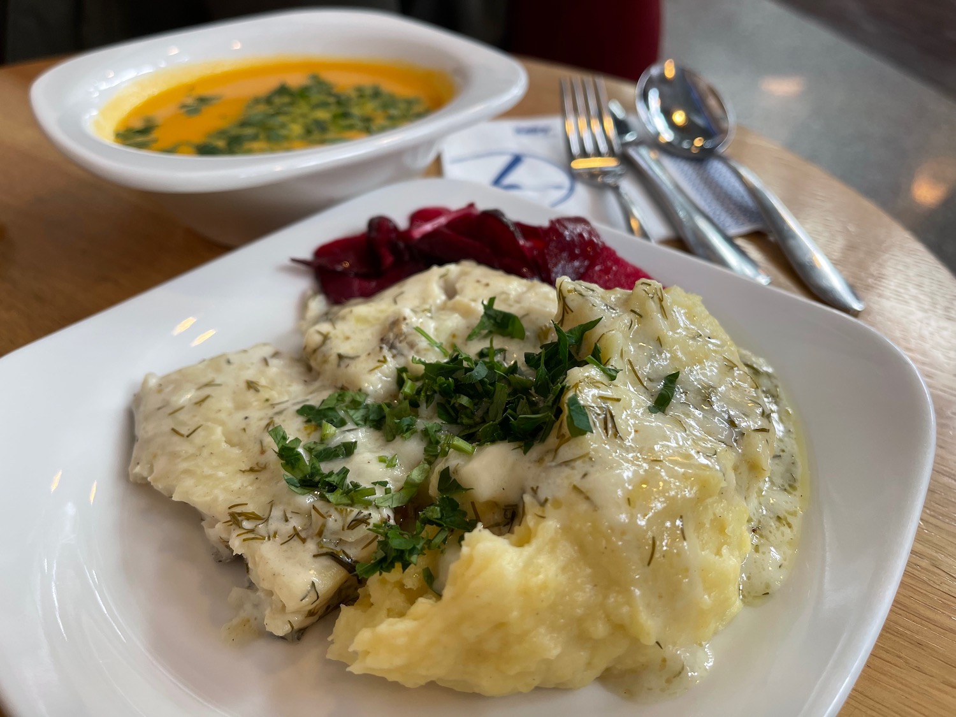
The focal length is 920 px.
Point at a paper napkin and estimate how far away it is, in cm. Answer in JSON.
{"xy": [556, 187], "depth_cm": 36.8}
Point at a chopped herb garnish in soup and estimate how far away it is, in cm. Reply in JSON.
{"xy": [282, 108], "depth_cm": 36.9}
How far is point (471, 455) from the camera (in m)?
0.230
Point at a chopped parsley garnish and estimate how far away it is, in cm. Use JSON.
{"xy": [459, 426], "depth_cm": 24.5}
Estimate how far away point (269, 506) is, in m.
0.232
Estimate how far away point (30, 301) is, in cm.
31.2
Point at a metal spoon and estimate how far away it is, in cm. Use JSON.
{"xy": [711, 135], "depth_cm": 38.9}
